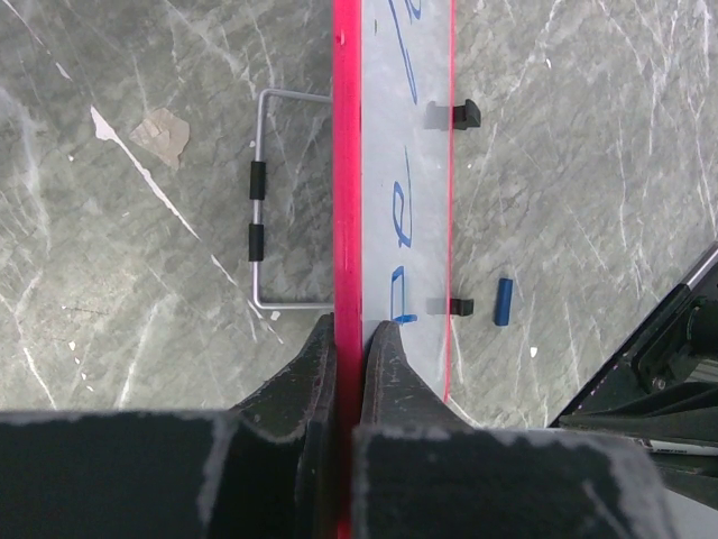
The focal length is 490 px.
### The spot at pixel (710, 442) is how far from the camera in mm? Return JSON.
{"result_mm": 199}

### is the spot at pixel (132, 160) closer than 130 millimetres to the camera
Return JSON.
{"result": false}

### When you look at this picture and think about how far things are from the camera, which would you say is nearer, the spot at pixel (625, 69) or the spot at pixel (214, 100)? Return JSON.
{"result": "spot at pixel (214, 100)"}

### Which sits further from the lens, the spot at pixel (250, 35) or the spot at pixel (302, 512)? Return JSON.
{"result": "spot at pixel (250, 35)"}

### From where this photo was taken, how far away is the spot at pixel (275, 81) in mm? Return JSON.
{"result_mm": 342}

